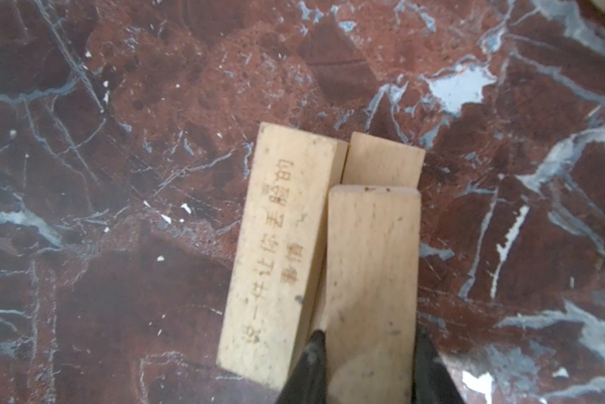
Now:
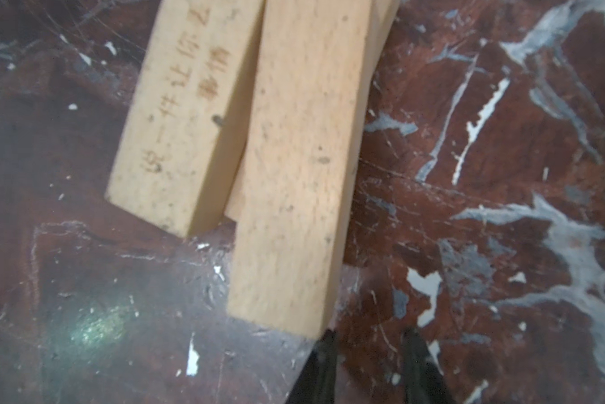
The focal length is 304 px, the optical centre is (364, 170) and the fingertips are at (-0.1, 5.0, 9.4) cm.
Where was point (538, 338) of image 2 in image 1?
out of view
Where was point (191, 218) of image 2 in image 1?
[287, 376]
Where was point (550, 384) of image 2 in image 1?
out of view
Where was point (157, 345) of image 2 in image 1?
out of view
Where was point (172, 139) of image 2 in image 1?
[265, 316]
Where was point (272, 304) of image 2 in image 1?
out of view
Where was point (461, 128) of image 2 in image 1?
[492, 250]
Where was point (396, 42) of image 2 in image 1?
[426, 184]
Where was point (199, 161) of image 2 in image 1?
[288, 332]
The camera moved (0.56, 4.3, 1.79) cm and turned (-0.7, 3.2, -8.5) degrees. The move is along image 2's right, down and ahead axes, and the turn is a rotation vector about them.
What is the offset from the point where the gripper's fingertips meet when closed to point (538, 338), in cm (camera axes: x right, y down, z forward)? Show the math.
Match in image 1: out of view, so can't triangulate
Estimated depth ≈ 9.2 cm
Right of the camera ≈ 5.3 cm
Down from the camera ≈ 4.8 cm
From the fingertips = (right, down, depth) - fingertips = (5.3, 4.8, 9.2) - (-0.1, 5.0, 9.4) = (5.4, -0.2, -0.2) cm
Would closing now pinch that exact spot? no
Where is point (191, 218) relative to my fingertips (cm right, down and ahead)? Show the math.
Match in image 1: (287, 376)
Lens distortion: small, but non-square pixels can throw off triangulation
Estimated depth ≈ 7.6 cm
Right of the camera = (x - centre x) * depth / focal length = (191 - 364) * 7.6 / 304 = -4.3 cm
Down from the camera = (y - centre y) * depth / focal length = (218 - 170) * 7.6 / 304 = 1.2 cm
From the fingertips = (right, down, depth) - fingertips = (-4.3, 1.2, 7.6) - (-0.1, 5.0, 9.4) = (-4.2, -3.8, -1.8) cm
Would closing now pinch that exact spot? no
